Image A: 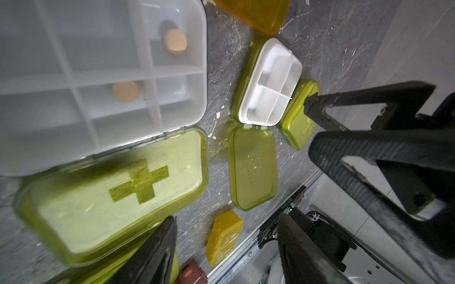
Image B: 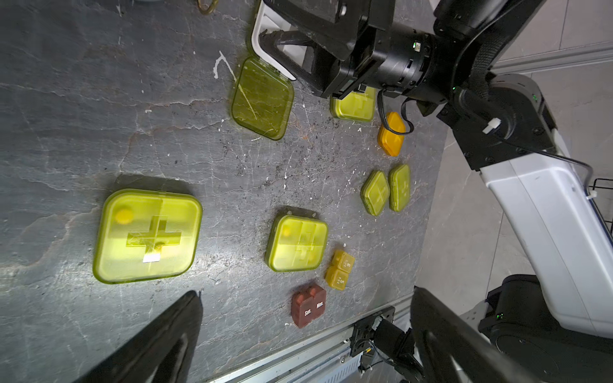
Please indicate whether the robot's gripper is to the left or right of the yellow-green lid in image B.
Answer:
right
